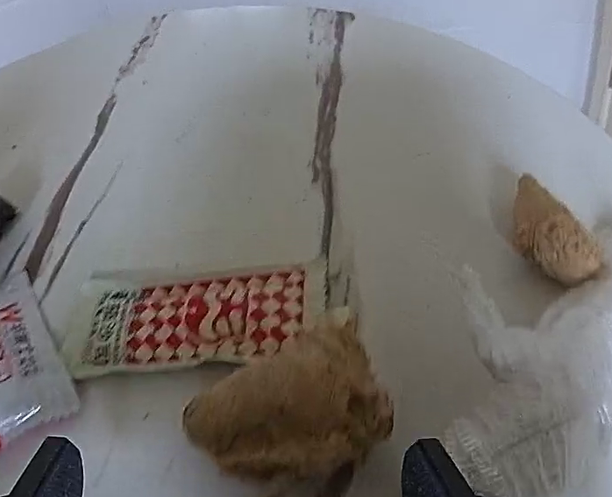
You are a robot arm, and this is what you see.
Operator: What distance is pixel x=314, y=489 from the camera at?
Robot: It's about 0.117m away.
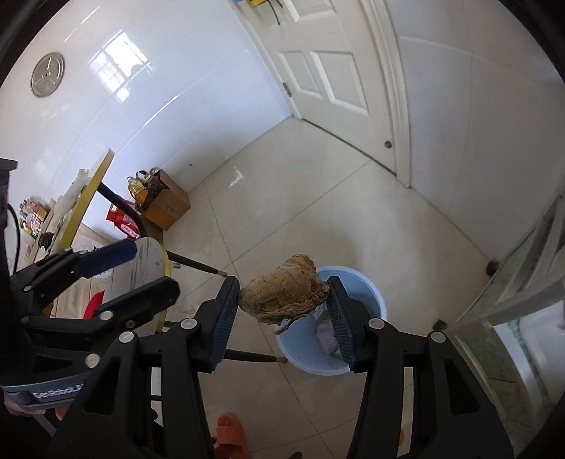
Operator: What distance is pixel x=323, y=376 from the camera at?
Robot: It's about 0.565m away.
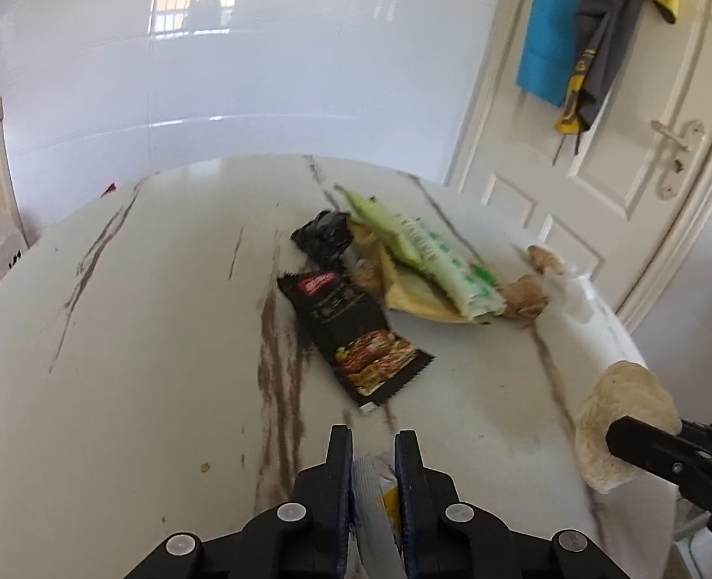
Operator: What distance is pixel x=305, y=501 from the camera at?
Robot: It's about 0.081m away.
